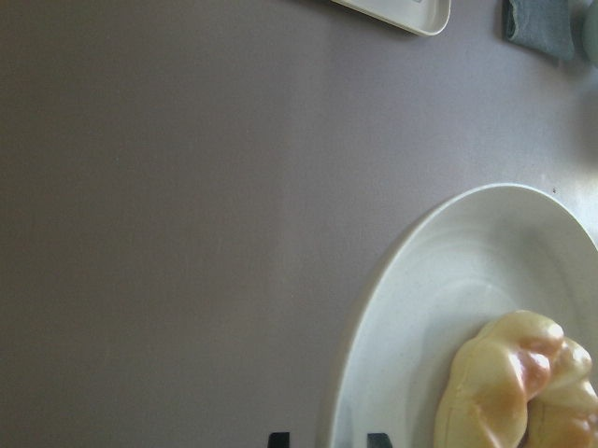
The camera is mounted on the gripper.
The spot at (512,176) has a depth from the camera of 52.5 centimeters.
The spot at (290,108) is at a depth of 36.4 centimeters.
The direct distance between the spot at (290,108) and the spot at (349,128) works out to 6.4 centimeters.
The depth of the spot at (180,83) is 31.6 centimeters.
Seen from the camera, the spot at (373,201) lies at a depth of 41.3 centimeters.
